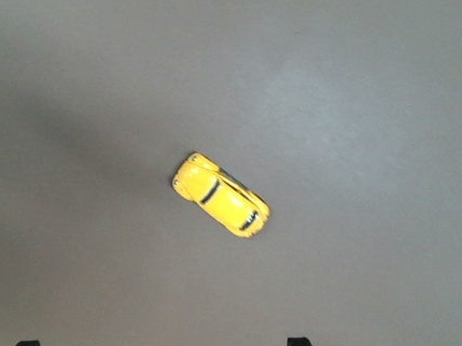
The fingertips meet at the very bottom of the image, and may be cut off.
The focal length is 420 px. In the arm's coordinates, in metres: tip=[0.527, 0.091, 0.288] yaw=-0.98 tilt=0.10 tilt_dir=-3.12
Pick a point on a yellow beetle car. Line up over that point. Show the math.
Yellow beetle car: at (198, 181)
Where the gripper would land: (193, 201)
Offset right in the image ≈ 0.004 m
Offset up in the image ≈ 0.021 m
Image right, in the arm's axes = (cos(yaw), sin(yaw)) = (cos(-0.98), sin(-0.98)) = (0.557, -0.830)
Image up, in the arm's axes = (-sin(yaw), cos(yaw)) = (0.830, 0.557)
Move = offset right × image right + offset up × image up = 0.004 × (0.557, -0.830) + 0.021 × (0.830, 0.557) = (0.020, 0.008) m
Target = tip + move = (0.527, 0.091) + (0.020, 0.008) = (0.547, 0.099) m
Distance to move = √(0.020² + 0.008²) = 0.022 m
Lined up already (within 0.02 m)? 0.022 ≥ 0.02, so no
